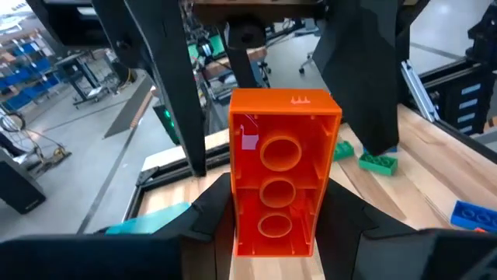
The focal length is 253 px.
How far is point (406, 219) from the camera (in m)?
0.392
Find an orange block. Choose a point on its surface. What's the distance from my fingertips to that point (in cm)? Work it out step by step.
Where the fingertips would meet: at (273, 186), depth ≈ 11.0 cm
Orange block: at (280, 181), depth ≈ 9.0 cm
Ahead = object depth − fingertip depth = 9.0 − 11.0 = -2.0 cm
Right of the fingertips ≈ 0.1 cm
Down from the fingertips ≈ -0.5 cm
Straight-line distance = √(ahead² + right² + down²) = √((-2.0)² + 0.1² + (-0.5)²) = 2.1 cm
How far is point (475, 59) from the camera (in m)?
0.635
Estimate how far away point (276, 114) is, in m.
0.074
